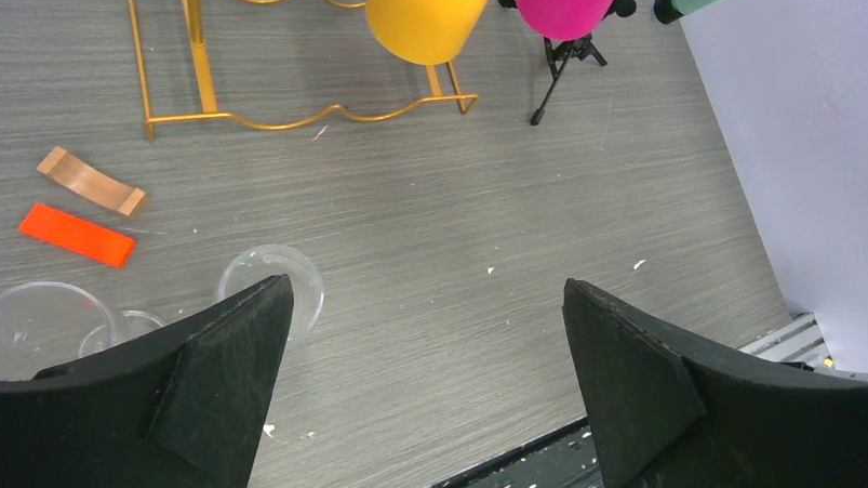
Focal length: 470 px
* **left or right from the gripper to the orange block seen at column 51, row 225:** Left.
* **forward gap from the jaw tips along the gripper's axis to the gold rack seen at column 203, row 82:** 28.9cm.
